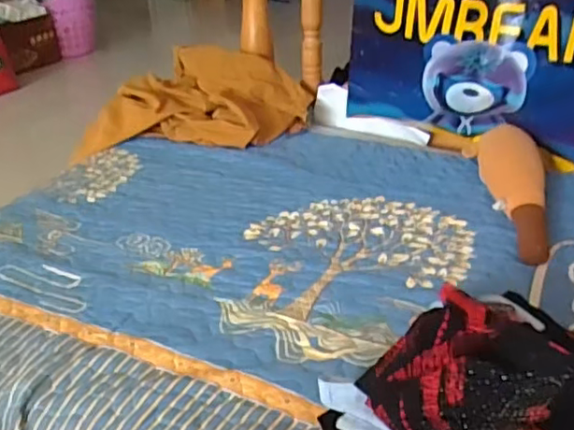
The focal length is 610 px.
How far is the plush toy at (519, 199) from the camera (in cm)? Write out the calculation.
Endpoints: (484, 132), (546, 260)
Actual size ≈ 21.3 cm
Size in the image = √((546 - 484)² + (260 - 132)²) = 142 px
Depth = focal length × actual size / size in the image = 610 × 21.3 / 142 = 91.5 cm
